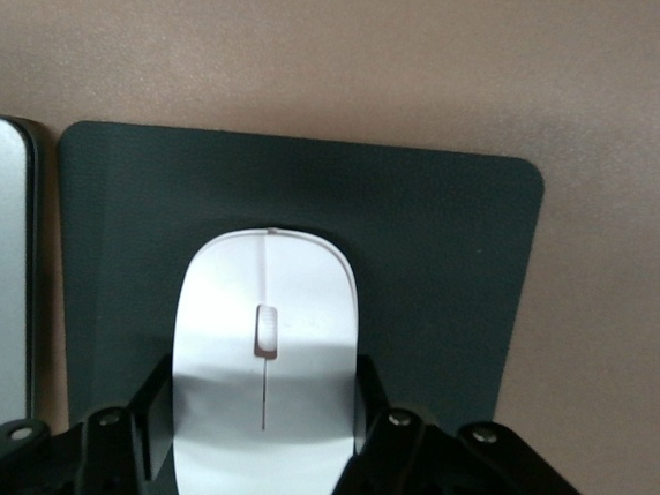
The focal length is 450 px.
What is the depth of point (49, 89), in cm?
14.1
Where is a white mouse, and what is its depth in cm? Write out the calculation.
Location: (265, 342)
Opposite edges: (173, 361), (354, 361)
Apparent span = 354 - 173 = 181 px
Real span ≈ 5.4 cm
Depth = focal length × real span / apparent span = 450 × 5.4 / 181 = 13.4 cm
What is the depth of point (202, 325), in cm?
13.3
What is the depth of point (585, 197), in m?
0.150
